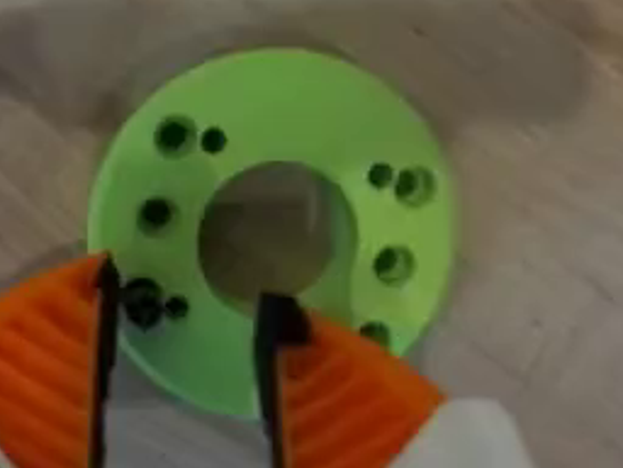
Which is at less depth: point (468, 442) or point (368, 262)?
Point (468, 442)
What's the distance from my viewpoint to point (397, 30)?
22.7 centimetres
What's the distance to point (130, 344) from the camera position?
19.9 centimetres
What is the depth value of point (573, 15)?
23.8 centimetres
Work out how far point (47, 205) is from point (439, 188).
9.6 centimetres
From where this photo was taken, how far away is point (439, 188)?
22.5 centimetres
